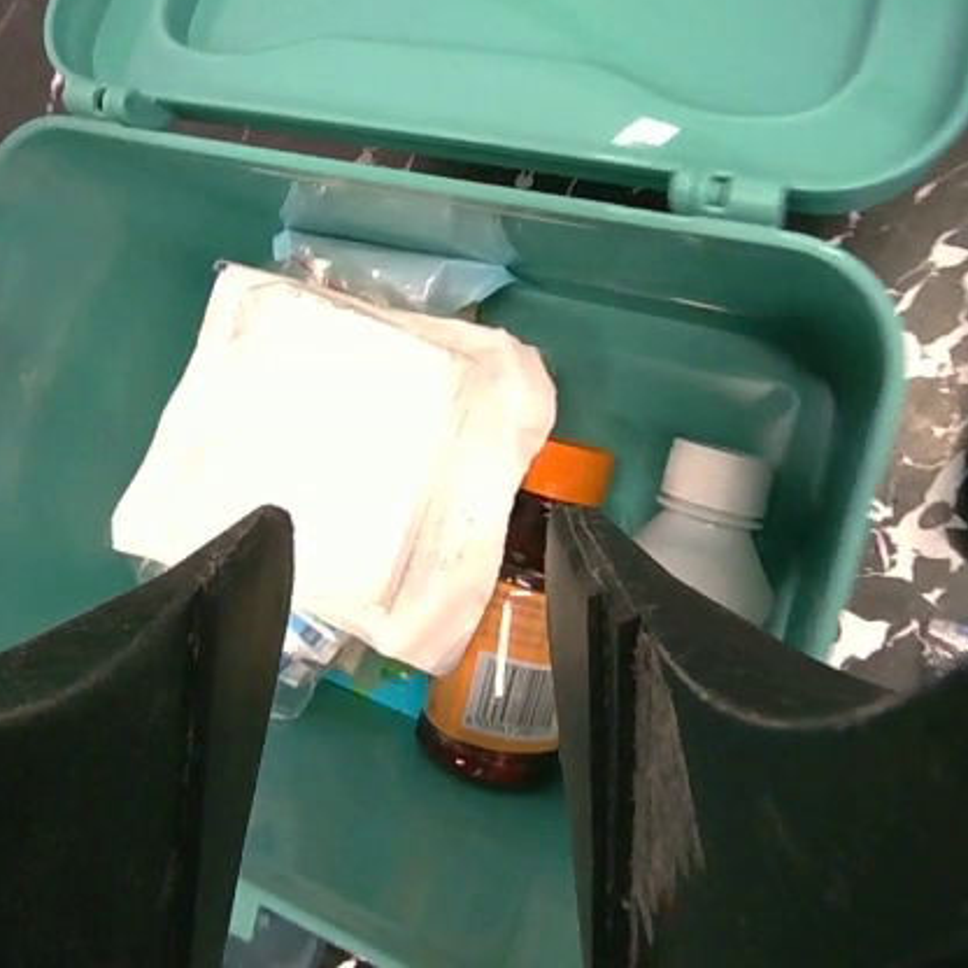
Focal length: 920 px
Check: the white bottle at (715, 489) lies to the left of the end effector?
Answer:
No.
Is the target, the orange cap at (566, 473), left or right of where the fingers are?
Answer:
Right.
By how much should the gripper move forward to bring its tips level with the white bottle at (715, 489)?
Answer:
Approx. 0.06 metres.
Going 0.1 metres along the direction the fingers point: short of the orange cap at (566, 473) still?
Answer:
No.
